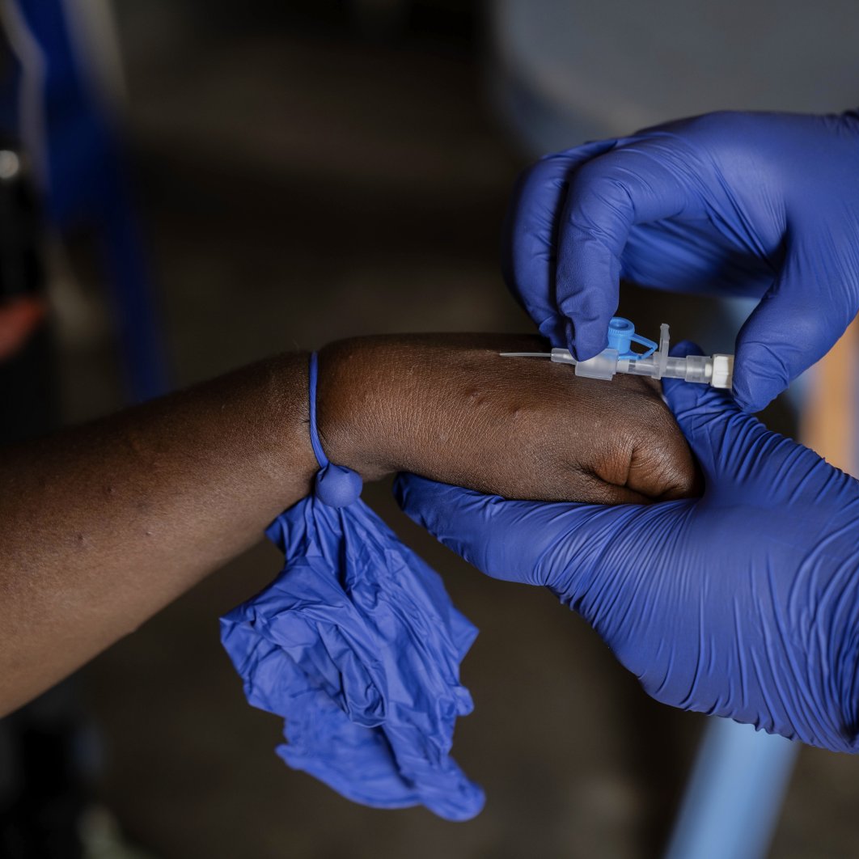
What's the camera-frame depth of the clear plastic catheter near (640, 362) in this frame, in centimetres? about 51.1 centimetres
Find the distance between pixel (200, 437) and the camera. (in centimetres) about 50.2 centimetres
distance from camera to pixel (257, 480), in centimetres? about 50.1 centimetres
